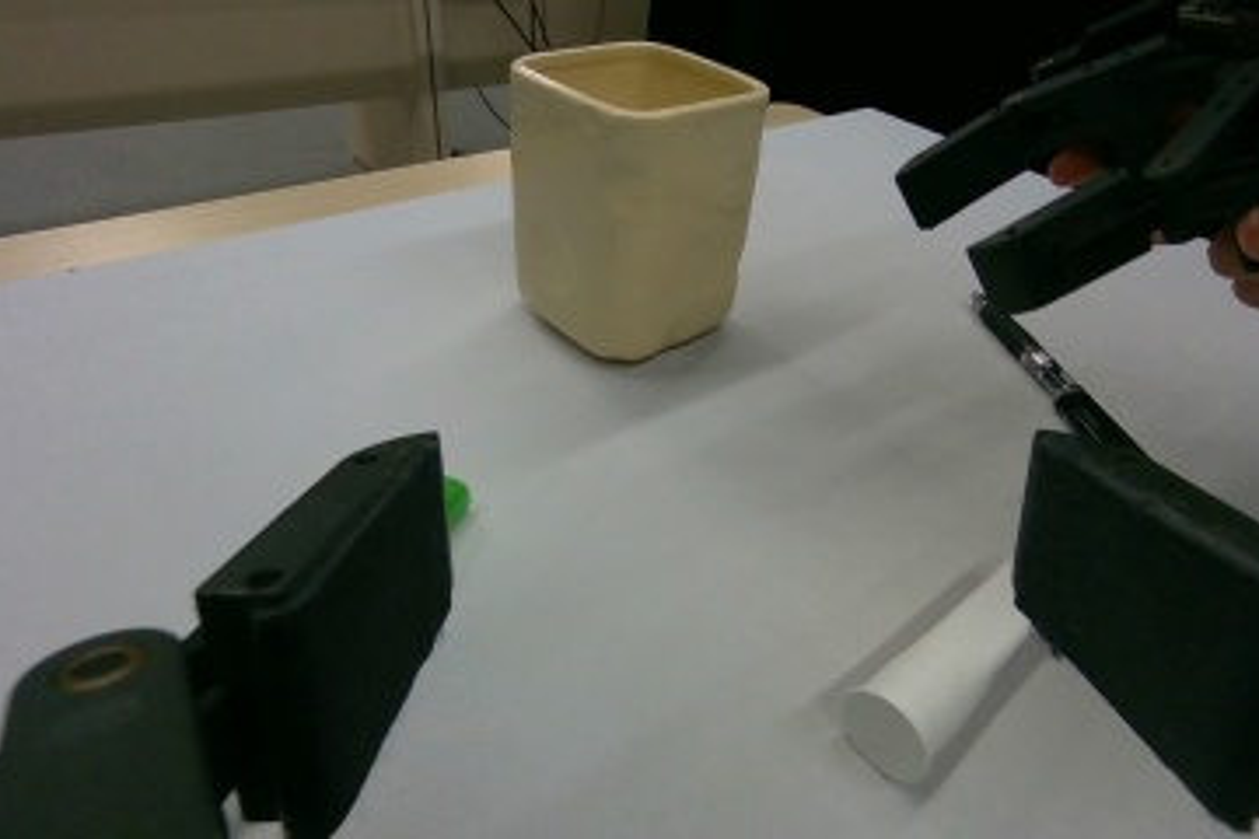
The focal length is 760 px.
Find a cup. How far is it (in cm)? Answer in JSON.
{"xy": [634, 117], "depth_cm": 26.2}
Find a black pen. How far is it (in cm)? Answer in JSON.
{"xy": [1085, 414], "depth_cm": 32.9}
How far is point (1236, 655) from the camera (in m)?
0.070
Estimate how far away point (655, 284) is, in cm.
30.8
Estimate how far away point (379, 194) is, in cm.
49.4
